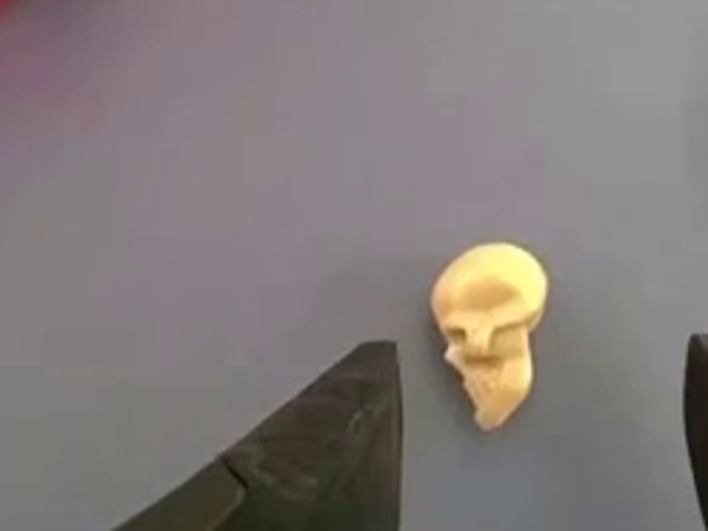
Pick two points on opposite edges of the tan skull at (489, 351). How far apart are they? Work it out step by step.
True span ≈ 2.5 cm
Opposite edges: (489, 244), (489, 429)
Span in pixels = 429 − 244 = 185 px
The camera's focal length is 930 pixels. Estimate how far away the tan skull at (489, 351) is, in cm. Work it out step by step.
Distance from the camera = focal length × true span ÷ span in pixels = 930 × 2.5 ÷ 185 = 12.6 cm
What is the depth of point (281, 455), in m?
0.075
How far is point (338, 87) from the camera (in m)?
0.146
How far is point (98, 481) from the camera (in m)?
0.122
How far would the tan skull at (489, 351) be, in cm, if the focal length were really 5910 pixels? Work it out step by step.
Distance from the camera = focal length × true span ÷ span in pixels = 5910 × 2.5 ÷ 185 = 79.9 cm
